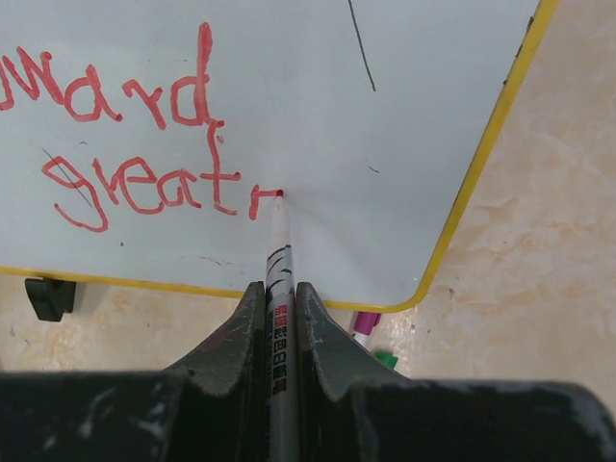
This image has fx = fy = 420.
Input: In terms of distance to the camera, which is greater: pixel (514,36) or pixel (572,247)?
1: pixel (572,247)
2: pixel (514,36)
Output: 1
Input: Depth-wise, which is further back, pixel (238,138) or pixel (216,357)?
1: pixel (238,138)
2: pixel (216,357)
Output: 1
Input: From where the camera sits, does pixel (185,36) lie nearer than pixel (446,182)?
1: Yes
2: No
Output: 1
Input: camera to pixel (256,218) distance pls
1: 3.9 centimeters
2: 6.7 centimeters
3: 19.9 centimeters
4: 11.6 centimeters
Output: 3
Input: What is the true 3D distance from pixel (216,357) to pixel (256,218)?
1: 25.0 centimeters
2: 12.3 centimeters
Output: 2
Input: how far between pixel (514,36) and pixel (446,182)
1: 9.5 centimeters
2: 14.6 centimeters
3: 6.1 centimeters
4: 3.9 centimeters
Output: 3
